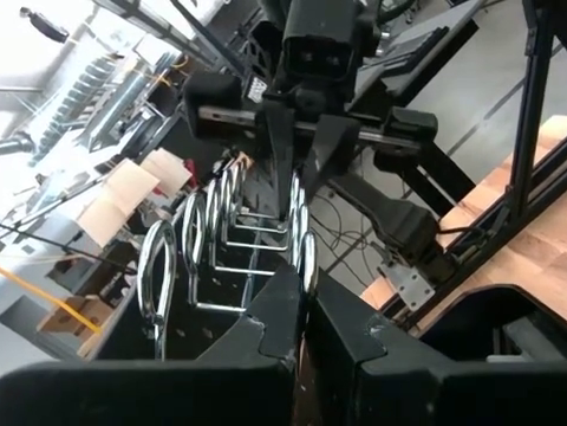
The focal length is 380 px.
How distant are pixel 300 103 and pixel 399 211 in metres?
0.375

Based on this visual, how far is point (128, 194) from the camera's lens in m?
1.964

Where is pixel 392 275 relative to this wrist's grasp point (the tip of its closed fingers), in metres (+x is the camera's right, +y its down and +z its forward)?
(0.190, 0.092, 0.587)

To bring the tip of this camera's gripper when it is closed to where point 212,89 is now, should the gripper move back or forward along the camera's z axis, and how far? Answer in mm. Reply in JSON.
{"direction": "forward", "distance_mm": 183}

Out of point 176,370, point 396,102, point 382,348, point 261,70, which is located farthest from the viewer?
point 396,102

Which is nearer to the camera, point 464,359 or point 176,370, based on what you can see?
point 176,370

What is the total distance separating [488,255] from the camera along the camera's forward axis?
2.089 ft

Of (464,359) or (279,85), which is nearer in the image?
(279,85)

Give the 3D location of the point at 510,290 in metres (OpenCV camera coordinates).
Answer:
(0.303, 0.103, 0.516)

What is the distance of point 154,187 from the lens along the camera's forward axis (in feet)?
6.718

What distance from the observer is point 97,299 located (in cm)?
231.3

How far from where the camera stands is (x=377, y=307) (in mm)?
764

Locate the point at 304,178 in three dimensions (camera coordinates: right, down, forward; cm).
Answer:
(1.4, -2.5, 27.7)

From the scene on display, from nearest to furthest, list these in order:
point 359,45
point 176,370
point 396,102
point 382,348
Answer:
point 176,370 → point 382,348 → point 359,45 → point 396,102

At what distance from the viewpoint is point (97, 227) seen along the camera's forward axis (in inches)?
78.43

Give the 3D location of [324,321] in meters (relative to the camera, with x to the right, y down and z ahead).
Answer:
(0.008, 0.023, 0.081)

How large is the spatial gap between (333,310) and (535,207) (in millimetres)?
671

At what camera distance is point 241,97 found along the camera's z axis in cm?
29.9

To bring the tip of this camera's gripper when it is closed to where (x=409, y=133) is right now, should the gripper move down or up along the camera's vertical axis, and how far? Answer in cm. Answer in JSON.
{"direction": "up", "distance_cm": 8.0}

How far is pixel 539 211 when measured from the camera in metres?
0.621

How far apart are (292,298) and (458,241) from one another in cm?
68.6

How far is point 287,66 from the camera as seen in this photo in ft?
0.934

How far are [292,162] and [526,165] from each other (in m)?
0.500

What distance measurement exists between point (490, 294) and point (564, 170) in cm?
25.6

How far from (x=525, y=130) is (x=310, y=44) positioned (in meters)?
0.482

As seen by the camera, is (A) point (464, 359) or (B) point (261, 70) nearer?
(B) point (261, 70)

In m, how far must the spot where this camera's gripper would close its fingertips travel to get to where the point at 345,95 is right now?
0.227
